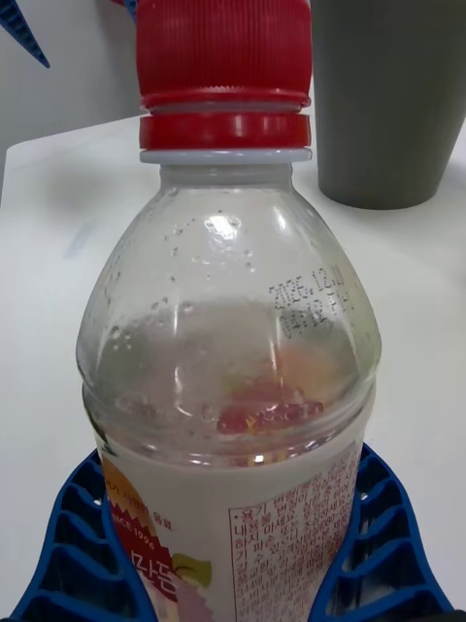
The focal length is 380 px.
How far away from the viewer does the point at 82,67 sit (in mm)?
1204

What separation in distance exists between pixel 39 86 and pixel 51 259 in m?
1.05

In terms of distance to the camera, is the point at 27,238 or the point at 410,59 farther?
the point at 27,238

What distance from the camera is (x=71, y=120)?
1278mm

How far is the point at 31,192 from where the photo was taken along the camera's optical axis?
1.997 feet

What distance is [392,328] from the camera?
1.061ft

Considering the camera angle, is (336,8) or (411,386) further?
(336,8)

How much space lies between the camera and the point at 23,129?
1222 mm

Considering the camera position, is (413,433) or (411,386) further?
(411,386)

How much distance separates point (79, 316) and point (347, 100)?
13.84 inches

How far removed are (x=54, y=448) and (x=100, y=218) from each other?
1.119 ft

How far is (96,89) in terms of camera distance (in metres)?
1.26

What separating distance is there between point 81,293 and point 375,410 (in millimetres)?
296

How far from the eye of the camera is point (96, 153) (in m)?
0.72

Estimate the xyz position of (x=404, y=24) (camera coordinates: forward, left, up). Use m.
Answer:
(0.329, -0.153, 0.252)

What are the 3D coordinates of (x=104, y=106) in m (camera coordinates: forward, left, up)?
(1.306, 0.431, 0.717)

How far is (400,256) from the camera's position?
398 mm
